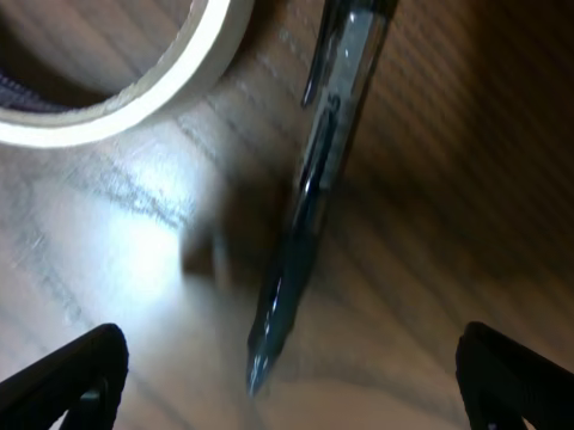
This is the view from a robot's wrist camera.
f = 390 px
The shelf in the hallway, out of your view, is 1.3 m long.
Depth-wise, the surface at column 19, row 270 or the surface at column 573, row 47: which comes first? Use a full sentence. Between the surface at column 19, row 270 and the surface at column 573, row 47, the one that comes first in depth is the surface at column 573, row 47.
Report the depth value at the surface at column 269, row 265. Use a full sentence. The estimated depth of the surface at column 269, row 265 from the camera is 11.7 centimetres.
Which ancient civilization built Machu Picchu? The Inca
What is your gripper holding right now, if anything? Nothing
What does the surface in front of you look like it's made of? Wood
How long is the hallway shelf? 1.3 m
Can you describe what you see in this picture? A pen with a clear barrel and dark tip lies on a brown wood-grain surface near a pale ring-shaped object, with two dark gripper fingers at the bottom corners.
